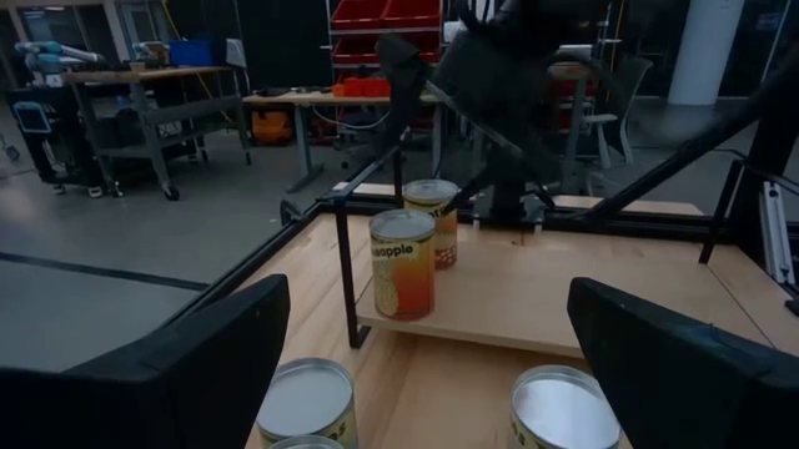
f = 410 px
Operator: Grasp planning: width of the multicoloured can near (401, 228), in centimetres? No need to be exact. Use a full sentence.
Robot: The multicoloured can near (401, 228) measures 6cm across.
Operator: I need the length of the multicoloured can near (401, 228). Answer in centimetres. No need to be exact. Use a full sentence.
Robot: The physical length of the multicoloured can near (401, 228) comes to roughly 12cm.
